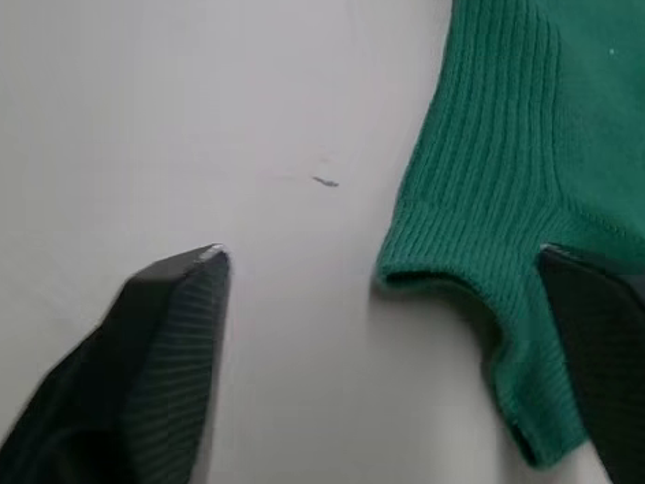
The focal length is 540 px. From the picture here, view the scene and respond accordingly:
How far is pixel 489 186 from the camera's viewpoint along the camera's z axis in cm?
12.0

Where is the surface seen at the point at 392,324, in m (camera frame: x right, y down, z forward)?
(0.014, 0.016, 0.108)

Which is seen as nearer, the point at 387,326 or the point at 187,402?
the point at 187,402

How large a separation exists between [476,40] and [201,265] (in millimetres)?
91

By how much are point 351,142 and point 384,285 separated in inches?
1.27

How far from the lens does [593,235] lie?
0.123 meters

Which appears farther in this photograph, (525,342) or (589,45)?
(589,45)

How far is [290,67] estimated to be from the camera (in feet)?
0.389

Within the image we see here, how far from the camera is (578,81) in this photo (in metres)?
0.135

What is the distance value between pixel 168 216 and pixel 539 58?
10.0 centimetres

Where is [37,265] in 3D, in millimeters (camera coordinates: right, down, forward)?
(-51, 4, 97)

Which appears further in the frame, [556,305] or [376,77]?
[376,77]

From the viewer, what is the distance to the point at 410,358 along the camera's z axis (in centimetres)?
10.7

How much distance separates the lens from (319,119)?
0.117 m

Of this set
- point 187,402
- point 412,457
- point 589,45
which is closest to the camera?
point 187,402

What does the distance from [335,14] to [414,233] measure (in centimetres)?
5.7

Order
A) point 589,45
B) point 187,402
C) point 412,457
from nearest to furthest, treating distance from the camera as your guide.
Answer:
point 187,402
point 412,457
point 589,45

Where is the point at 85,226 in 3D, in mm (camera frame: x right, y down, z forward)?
(-44, -3, 100)

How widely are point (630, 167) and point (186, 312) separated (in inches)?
4.58

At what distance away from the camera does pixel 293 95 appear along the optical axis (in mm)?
117

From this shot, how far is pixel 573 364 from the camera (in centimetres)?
9.2

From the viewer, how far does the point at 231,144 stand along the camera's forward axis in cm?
11.1

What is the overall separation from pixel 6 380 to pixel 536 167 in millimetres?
115
